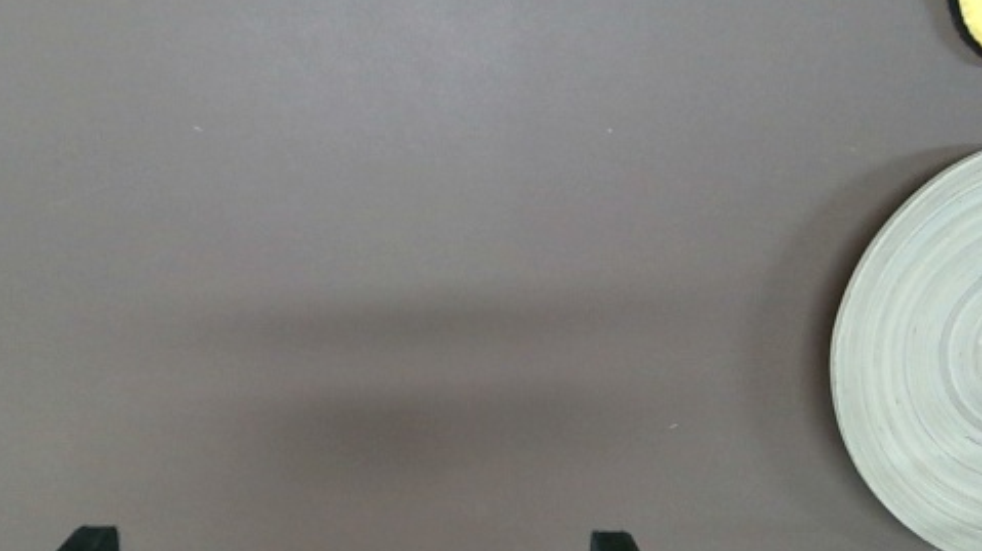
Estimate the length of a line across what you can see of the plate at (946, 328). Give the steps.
Real size ≈ 26.0 cm
Opposite edges: (944, 173), (944, 549)
Size in the image = 549 − 173 = 376 px
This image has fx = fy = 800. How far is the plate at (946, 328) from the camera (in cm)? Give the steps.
Depth = focal length × real size ÷ size in the image = 800 × 26.0 ÷ 376 = 55.3 cm
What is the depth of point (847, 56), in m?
0.521
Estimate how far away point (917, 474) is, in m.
0.537
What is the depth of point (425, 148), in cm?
53.9
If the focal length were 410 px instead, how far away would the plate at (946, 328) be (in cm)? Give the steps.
Depth = focal length × real size ÷ size in the image = 410 × 26.0 ÷ 376 = 28.4 cm
